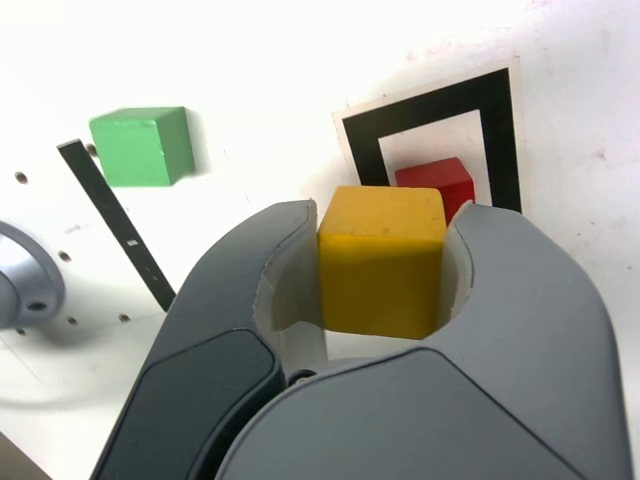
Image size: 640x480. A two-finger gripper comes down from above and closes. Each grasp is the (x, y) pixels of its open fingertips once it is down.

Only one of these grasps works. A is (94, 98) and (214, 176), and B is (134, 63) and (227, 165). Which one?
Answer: A

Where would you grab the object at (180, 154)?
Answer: [[142, 86], [164, 188]]

